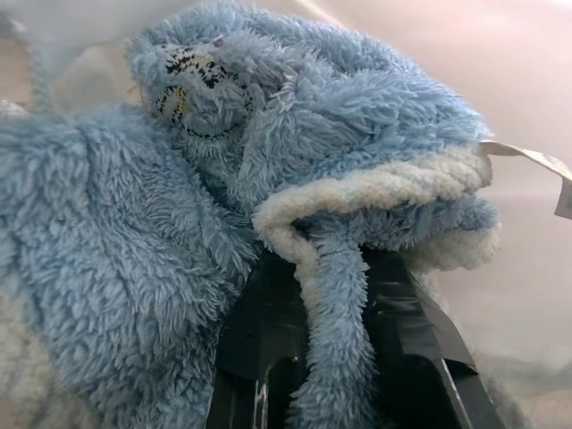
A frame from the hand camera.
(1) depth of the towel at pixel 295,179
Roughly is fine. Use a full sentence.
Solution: The towel at pixel 295,179 sits 0.07 m from the camera.
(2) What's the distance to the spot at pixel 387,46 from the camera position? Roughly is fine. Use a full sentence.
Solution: From the viewpoint of this photo, the spot at pixel 387,46 is 0.08 m away.
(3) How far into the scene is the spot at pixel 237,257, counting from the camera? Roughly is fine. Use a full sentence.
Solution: In this image, the depth of the spot at pixel 237,257 is roughly 0.07 m.
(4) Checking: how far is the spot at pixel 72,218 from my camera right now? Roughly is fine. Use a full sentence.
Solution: The camera is separated from the spot at pixel 72,218 by 0.06 m.
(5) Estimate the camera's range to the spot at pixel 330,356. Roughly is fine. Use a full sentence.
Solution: From where the picture was taken, the spot at pixel 330,356 is about 0.06 m away.
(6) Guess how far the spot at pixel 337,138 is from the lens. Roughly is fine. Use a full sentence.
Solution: In this image, the depth of the spot at pixel 337,138 is roughly 0.06 m.
